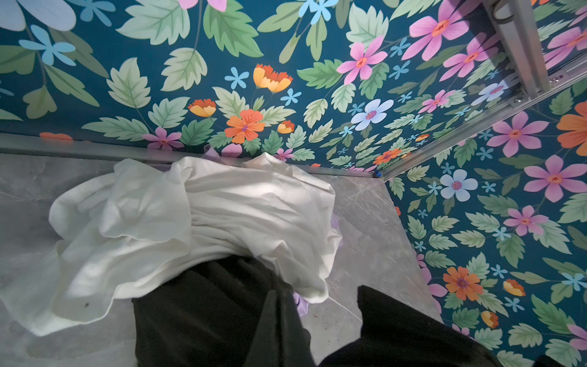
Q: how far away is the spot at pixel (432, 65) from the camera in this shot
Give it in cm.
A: Roughly 35.4 cm from the viewpoint.
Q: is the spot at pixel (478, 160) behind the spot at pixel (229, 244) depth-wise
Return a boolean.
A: True
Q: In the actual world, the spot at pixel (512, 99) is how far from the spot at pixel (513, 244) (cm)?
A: Approximately 33.7 cm.
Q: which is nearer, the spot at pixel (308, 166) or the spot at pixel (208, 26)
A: I'd say the spot at pixel (208, 26).
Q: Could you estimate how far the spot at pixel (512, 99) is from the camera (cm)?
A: 49.5 cm.
